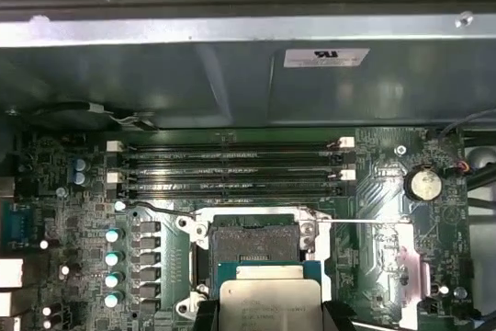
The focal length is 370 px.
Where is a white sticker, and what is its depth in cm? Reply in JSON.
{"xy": [324, 59], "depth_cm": 13.8}
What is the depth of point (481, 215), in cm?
25.5
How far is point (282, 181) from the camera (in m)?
0.242
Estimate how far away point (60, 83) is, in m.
0.162
